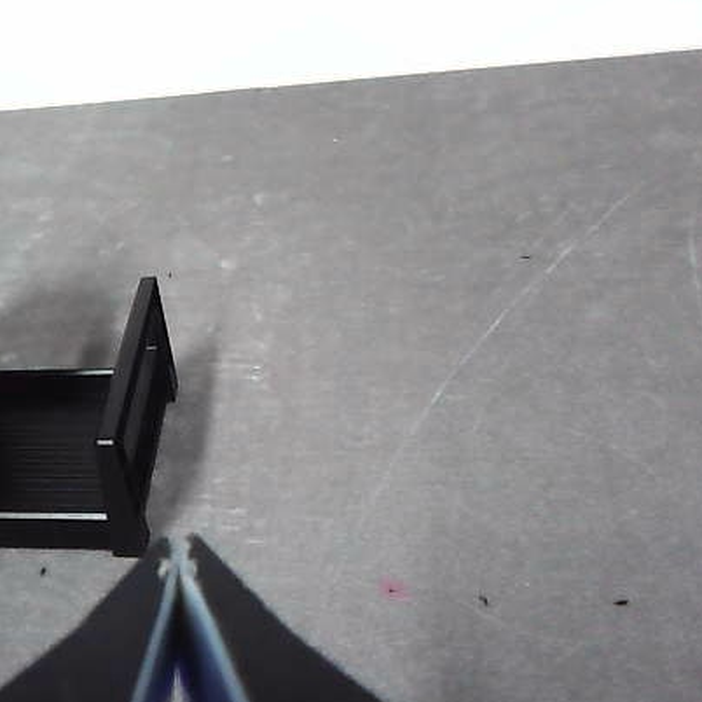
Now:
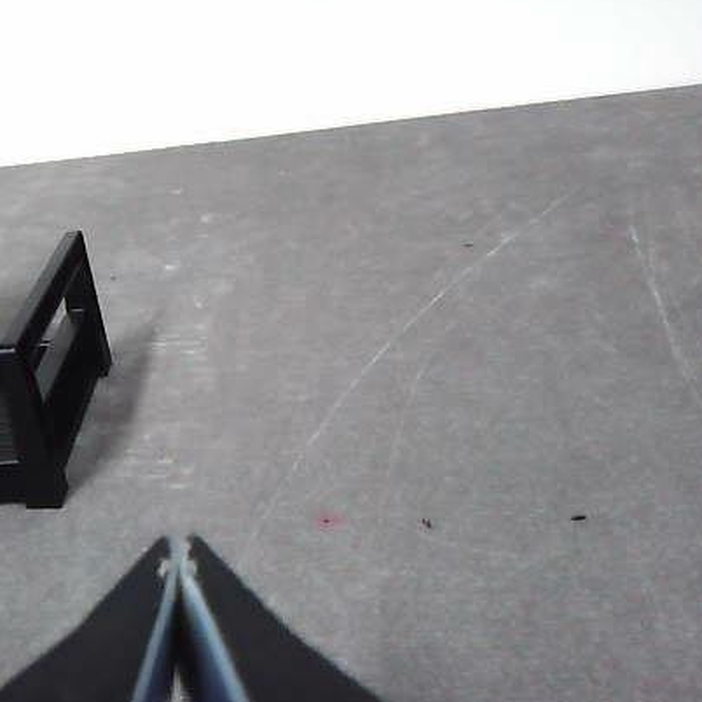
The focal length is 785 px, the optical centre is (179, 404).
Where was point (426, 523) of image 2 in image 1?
[483, 599]
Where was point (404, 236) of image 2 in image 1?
[461, 239]
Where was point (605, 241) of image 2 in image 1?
[663, 262]
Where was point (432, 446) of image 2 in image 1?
[488, 510]
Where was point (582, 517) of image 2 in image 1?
[624, 602]
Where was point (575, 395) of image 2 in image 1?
[625, 459]
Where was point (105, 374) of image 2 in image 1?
[172, 400]
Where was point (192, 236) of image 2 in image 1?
[246, 223]
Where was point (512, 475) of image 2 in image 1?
[562, 550]
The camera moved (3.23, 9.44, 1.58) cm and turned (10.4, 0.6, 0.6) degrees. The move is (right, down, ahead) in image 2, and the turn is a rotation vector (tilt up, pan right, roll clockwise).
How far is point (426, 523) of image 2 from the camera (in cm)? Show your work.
In image 1: (483, 599)
Lens distortion: small
Corrected for the turn = (483, 599) rotated by (-10.4, -0.6, -0.6) degrees = (496, 755)
Disparity in y = 755 - 523 = 232 px
Pixels from centre = 755 - 404 = 351 px
Depth = (focal length * move down - pixels from centre * move ahead) / disparity = (785 * 9.44 - 351 * 1.58) / 232 = (7410.4 - 554.58) / 232 = 6855.82 / 232 = 29.6 cm
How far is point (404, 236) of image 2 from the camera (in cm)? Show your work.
In image 1: (461, 239)
Lens distortion: small
Corrected for the turn = (461, 239) rotated by (-10.4, -0.6, -0.6) degrees = (445, 381)
Disparity in y = 381 - 236 = 145 px
Pixels from centre = 381 - 404 = -23 px
Depth = (focal length * move down - pixels from centre * move ahead) / disparity = (785 * 9.44 - (-23) * 1.58) / 145 = (7410.4 - (-36.34)) / 145 = 7446.74 / 145 = 51.4 cm
